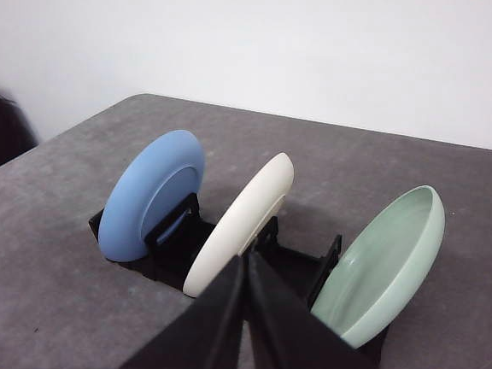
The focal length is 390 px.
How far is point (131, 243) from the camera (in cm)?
48.5
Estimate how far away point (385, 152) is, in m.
0.717
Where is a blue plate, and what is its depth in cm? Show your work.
Pixel: (166, 172)
Edges: (102, 252), (196, 138)
Apparent size = √((196 − 102)² + (252 − 138)²) = 148 px
True size ≈ 18.6 cm
Depth = focal length × true size / apparent size = 390 × 18.6 / 148 = 49.0 cm
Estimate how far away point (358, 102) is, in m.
0.774
